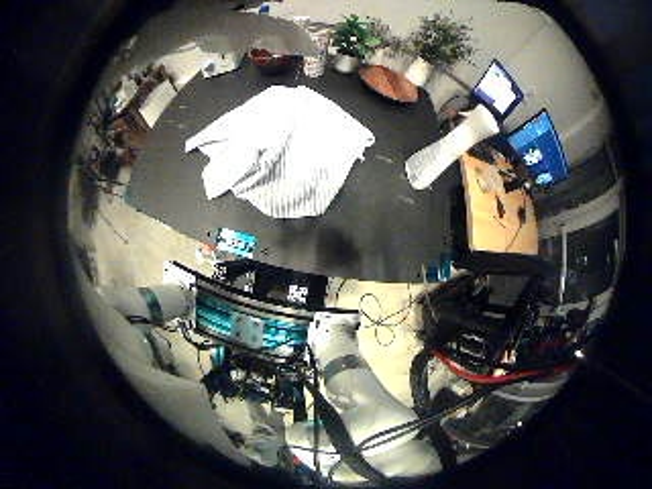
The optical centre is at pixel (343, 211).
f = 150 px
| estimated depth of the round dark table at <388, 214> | 37.1 cm |
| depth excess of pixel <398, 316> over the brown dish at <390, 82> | 57.4 cm |
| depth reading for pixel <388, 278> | 33.1 cm |
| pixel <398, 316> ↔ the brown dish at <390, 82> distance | 154.5 cm |
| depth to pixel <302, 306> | 35.4 cm |
